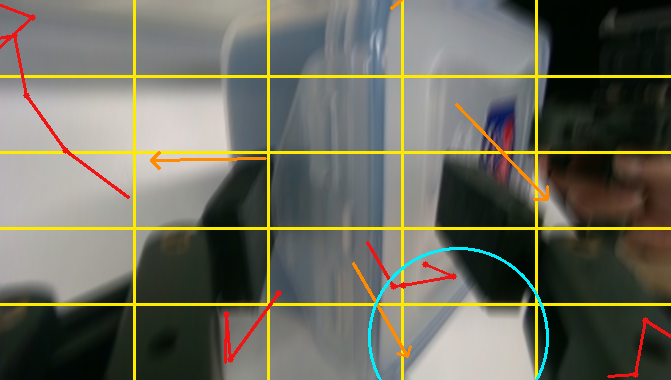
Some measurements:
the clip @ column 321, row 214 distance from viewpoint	9.9 centimeters.
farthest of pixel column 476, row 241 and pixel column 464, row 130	Pixel column 464, row 130.
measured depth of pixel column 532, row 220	7.2 centimeters.
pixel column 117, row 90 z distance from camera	16.2 centimeters.
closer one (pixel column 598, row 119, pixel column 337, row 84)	Pixel column 337, row 84.
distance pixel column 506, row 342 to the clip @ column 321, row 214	22.0 centimeters.
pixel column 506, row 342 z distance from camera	24.6 centimeters.
